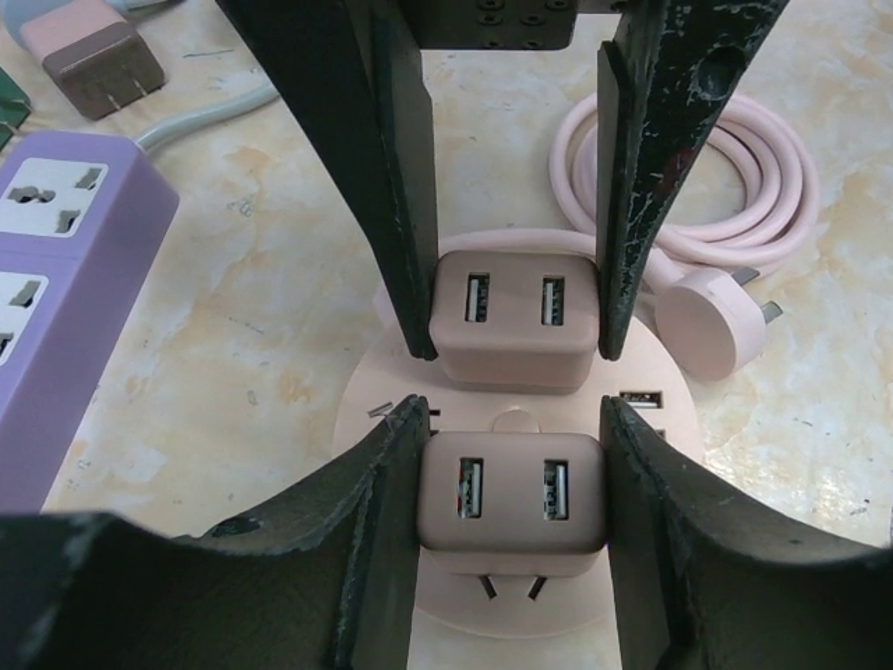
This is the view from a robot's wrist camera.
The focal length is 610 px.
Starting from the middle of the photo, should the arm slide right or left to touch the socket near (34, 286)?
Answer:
left
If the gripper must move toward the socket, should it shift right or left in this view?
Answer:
left
